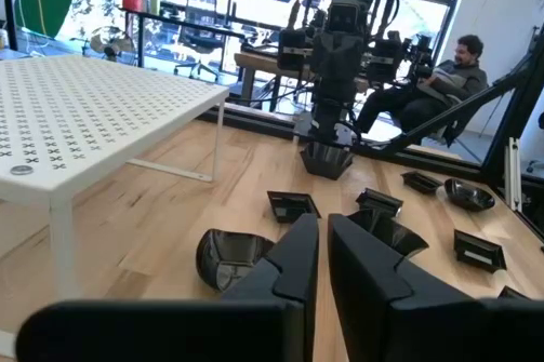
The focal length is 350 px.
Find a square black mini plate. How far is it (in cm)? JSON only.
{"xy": [291, 204], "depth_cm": 46.6}
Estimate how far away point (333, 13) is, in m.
0.543
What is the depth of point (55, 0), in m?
3.673
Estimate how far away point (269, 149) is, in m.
0.671
